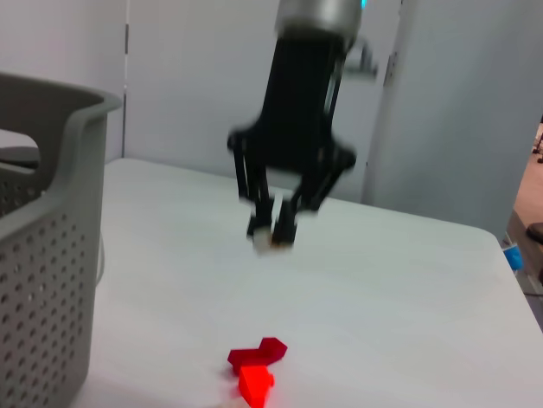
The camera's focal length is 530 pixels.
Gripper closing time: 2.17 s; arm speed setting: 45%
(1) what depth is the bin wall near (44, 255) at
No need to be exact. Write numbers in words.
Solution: Two hundred sixty-one millimetres
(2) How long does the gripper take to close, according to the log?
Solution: The gripper takes 2.17 s to close.
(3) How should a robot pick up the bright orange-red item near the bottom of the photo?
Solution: Pinch it gently from above
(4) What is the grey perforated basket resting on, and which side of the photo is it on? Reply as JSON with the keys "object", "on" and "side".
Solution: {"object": "grey perforated basket", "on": "white table", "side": "left"}
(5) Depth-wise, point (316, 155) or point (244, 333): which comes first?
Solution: Point (316, 155)
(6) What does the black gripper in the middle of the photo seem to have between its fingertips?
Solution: A small, blurry pale object
